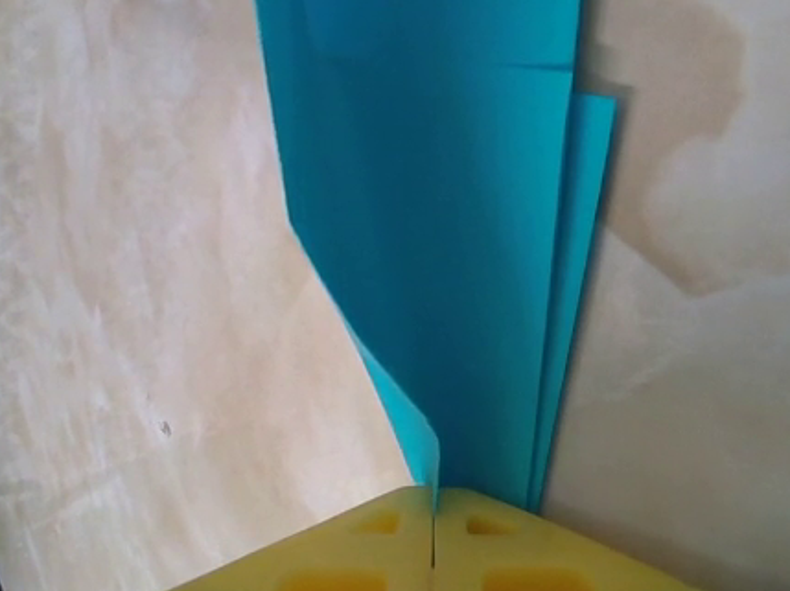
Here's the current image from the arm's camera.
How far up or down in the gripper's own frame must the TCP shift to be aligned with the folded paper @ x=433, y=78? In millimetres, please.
up: 53 mm
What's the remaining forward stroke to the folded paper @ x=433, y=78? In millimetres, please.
18 mm
